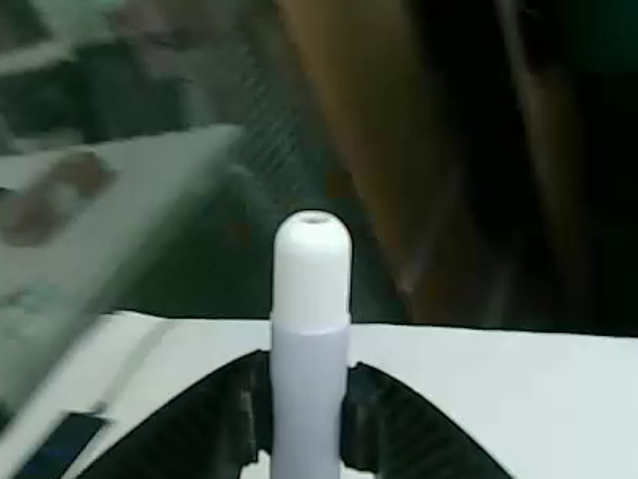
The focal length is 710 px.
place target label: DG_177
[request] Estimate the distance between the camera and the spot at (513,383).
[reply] 52.8 cm
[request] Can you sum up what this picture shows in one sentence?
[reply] Two black gripper fingers hold a pale cylindrical item with a rounded white top over a white surface, with a blurry, darker background behind.
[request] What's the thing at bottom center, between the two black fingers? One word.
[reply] Marker
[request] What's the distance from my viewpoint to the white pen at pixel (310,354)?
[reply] 12.4 cm
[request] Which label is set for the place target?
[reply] DG_177
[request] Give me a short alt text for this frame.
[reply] Gripper view over a white tabletop
